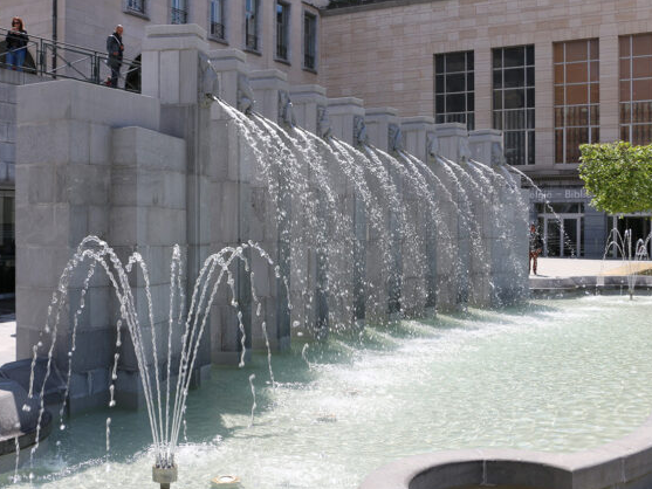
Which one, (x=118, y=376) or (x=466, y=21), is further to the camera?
(x=466, y=21)

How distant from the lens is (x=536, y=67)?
43535mm

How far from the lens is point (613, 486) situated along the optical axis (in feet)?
18.7

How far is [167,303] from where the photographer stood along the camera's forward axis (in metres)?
9.15

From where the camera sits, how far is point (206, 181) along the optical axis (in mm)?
9942

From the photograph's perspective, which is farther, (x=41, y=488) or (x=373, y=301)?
(x=373, y=301)

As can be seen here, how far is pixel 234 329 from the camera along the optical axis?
1123 cm

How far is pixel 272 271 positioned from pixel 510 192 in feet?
34.5

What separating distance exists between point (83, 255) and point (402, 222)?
960 cm

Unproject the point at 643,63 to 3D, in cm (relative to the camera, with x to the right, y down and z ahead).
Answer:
(1735, -989, 4136)

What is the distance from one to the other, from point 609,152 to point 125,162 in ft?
85.1

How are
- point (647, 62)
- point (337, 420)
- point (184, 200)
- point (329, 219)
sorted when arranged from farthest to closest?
point (647, 62)
point (329, 219)
point (184, 200)
point (337, 420)

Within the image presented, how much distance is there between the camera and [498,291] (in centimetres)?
1994

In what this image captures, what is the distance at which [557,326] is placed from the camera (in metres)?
15.3

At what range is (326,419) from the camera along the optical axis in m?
7.85

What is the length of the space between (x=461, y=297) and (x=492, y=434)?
37.6 ft

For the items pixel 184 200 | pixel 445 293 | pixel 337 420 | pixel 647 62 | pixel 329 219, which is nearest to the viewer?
pixel 337 420

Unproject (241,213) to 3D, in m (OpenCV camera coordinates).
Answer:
(-1.28, -0.47, 11.44)

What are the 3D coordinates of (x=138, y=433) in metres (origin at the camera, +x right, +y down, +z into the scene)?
(-1.88, 1.90, 7.57)

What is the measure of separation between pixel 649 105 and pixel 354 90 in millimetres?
17599

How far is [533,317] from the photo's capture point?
17.1 m

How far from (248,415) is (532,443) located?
2974mm

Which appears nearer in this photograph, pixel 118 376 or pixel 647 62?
pixel 118 376
